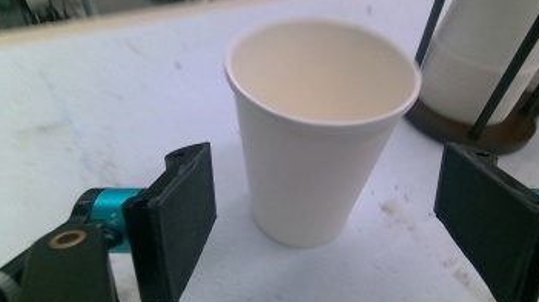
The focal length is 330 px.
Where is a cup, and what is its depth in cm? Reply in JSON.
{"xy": [320, 131], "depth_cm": 10.5}
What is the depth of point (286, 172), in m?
0.127
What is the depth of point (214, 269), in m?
0.161
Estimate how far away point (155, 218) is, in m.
0.069
